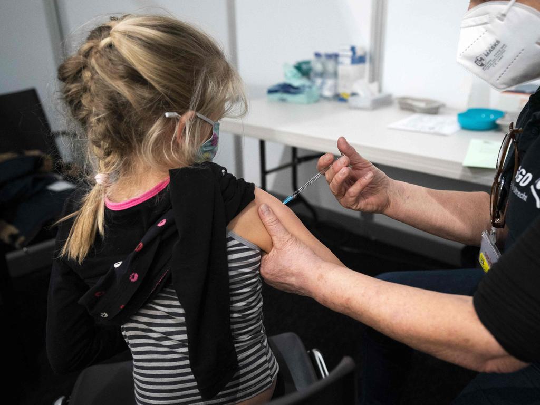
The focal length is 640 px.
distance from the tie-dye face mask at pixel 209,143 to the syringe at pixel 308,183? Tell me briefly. Around 25.6cm.
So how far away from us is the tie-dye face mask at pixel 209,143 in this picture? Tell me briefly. About 90.6cm.
